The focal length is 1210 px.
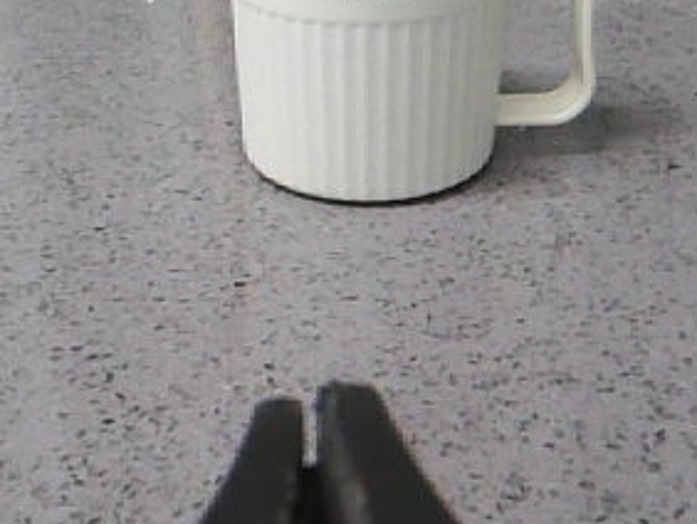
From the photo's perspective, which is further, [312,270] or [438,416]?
[312,270]

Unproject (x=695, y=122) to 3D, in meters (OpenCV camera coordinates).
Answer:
(0.110, -0.045, 0.389)

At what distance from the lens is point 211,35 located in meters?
0.461

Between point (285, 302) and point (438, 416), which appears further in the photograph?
point (285, 302)

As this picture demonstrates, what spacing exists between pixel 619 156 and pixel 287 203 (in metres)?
0.103

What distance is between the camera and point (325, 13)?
0.311 metres

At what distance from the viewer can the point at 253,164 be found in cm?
35.9

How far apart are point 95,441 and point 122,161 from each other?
0.433 feet

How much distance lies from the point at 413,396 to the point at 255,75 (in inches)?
4.45

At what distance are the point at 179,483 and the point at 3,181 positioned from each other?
0.147m

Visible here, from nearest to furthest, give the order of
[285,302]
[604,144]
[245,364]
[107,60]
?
1. [245,364]
2. [285,302]
3. [604,144]
4. [107,60]

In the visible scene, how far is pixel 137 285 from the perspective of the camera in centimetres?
30.4

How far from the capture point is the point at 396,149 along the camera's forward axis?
332 mm

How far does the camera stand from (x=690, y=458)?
250 millimetres

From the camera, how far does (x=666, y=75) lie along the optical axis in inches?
16.71

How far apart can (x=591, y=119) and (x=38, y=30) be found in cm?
21.6

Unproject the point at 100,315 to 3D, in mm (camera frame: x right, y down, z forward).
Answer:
(-60, 13, 293)

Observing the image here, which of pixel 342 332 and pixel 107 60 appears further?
pixel 107 60

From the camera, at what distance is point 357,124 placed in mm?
328

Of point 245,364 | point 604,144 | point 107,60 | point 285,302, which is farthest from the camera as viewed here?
point 107,60

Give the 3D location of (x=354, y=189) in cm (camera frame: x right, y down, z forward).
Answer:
(0.2, -2.0, 33.9)

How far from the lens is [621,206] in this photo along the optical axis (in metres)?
0.340

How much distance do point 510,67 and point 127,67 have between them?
0.450ft
